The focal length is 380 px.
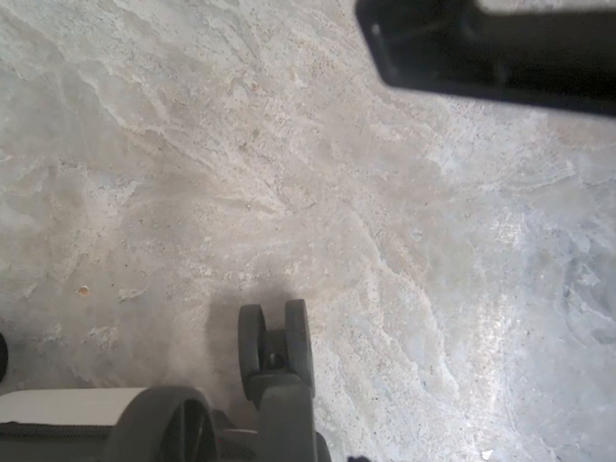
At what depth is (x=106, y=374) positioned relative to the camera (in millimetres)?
257

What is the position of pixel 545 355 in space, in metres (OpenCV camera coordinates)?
(0.142, 0.073, 0.265)

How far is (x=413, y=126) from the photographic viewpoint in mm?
274

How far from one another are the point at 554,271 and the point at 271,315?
0.582 feet

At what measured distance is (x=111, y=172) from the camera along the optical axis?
269 millimetres

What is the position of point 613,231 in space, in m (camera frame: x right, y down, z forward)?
(0.179, 0.001, 0.271)

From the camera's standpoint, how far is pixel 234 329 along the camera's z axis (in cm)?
26.1

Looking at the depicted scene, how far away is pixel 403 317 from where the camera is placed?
0.867ft

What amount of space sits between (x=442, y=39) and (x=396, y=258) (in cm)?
20.1

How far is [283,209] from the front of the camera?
10.56 inches

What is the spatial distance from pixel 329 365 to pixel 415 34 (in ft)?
0.72

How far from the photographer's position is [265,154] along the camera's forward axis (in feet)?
0.89

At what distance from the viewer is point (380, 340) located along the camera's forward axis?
0.860ft

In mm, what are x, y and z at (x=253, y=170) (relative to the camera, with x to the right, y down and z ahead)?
(-42, -41, 270)

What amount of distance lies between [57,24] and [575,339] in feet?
1.39

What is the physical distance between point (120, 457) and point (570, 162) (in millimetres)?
294

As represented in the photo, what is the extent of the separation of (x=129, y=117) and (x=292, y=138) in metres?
0.13

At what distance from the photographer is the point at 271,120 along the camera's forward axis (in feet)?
0.90
